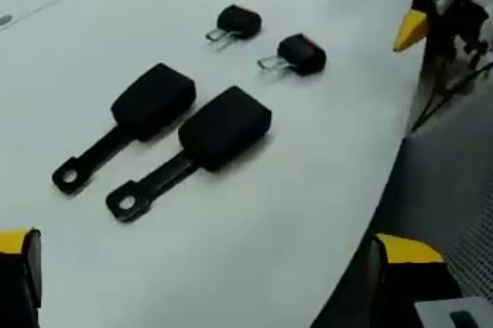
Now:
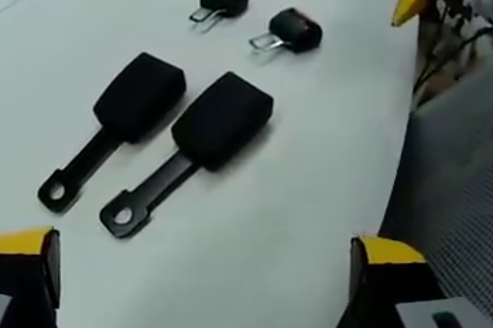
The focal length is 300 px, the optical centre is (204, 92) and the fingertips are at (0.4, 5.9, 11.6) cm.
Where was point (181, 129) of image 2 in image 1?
[187, 132]
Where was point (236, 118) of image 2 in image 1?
[238, 126]
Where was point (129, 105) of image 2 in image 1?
[143, 107]
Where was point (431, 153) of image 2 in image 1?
[421, 170]
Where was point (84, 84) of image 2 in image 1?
[104, 86]
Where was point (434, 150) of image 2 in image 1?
[424, 167]
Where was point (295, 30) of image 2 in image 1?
[302, 54]
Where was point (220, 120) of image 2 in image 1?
[223, 127]
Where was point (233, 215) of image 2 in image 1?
[228, 211]
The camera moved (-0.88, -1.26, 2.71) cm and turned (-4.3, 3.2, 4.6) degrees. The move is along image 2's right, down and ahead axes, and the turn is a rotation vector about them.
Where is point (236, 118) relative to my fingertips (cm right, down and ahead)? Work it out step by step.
Match in image 1: (238, 126)
Lens distortion: small
With the camera's turn undone = (238, 126) rotated by (4.3, -3.2, -4.6) degrees = (223, 101)
Disparity in y = 101 - 118 = -17 px
Pixels from centre = 101 - 92 = 9 px
Depth = (focal length * move down - pixels from centre * move ahead) / disparity = (300 * (-1.26) - 9 * 2.71) / (-17) = (-378 - 24.39) / (-17) = -402.39 / (-17) = 23.7 cm
Right of the camera = (x - centre x) * depth / focal length = (236 - 204) * 23.7 / 300 = 2.5 cm
Down from the camera = (y - centre y) * depth / focal length = (118 - 92) * 23.7 / 300 = 2.1 cm
From the fingertips = (right, down, depth) - fingertips = (2.5, 2.1, 23.7) - (0.4, 5.9, 11.6) = (2.1, -3.8, 12.1) cm
Is that point where the fingertips would close? no
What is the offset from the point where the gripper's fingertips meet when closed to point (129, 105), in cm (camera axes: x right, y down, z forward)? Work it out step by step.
Match in image 1: (143, 107)
Lens distortion: small
With the camera's turn undone = (143, 107) rotated by (4.3, -3.2, -4.6) degrees = (126, 90)
Disparity in y = 90 - 105 = -15 px
Pixels from centre = 90 - 92 = -2 px
Depth = (focal length * move down - pixels from centre * move ahead) / disparity = (300 * (-1.26) - (-2) * 2.71) / (-15) = (-378 - (-5.42)) / (-15) = -372.58 / (-15) = 24.8 cm
Right of the camera ≈ -6.4 cm
Down from the camera ≈ 1.1 cm
From the fingertips = (right, down, depth) - fingertips = (-6.4, 1.1, 24.8) - (0.4, 5.9, 11.6) = (-6.8, -4.8, 13.2) cm
Is that point where the fingertips would close? no
